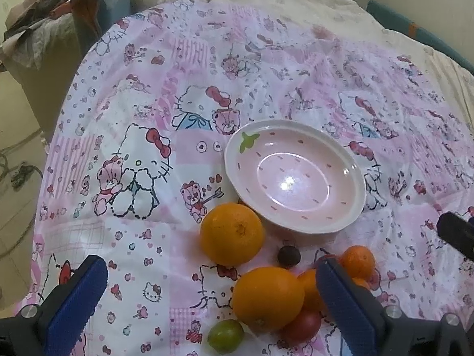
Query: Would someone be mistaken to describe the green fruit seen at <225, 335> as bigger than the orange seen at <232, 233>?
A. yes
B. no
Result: A. yes
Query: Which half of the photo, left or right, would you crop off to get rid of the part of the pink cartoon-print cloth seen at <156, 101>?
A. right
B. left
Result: B. left
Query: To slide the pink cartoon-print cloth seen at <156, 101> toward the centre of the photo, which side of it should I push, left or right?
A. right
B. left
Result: B. left
